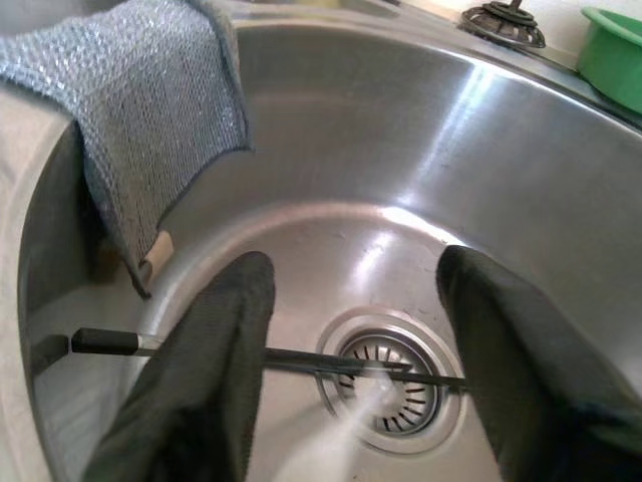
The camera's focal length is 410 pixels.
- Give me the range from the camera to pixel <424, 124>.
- 13.5 inches
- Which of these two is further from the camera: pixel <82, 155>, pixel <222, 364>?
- pixel <82, 155>
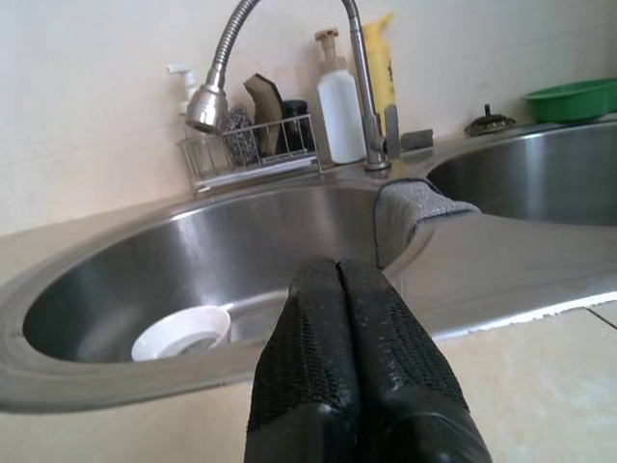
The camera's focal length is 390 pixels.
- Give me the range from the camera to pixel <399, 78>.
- 24.3 inches
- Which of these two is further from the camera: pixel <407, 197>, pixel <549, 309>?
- pixel <407, 197>
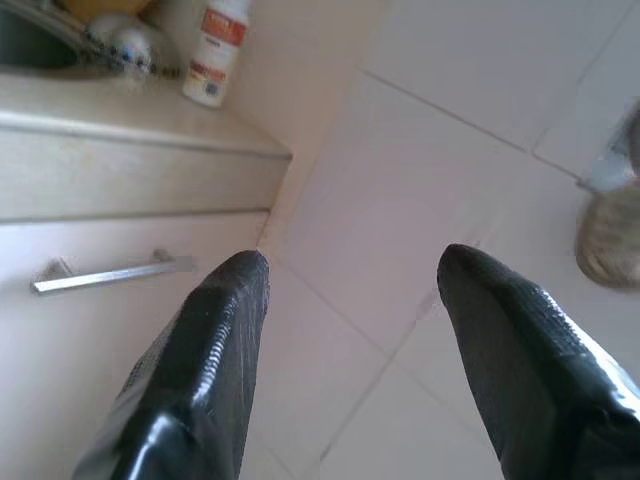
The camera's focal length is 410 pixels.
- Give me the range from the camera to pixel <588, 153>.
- 13.4 inches
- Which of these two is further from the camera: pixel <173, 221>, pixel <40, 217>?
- pixel <173, 221>
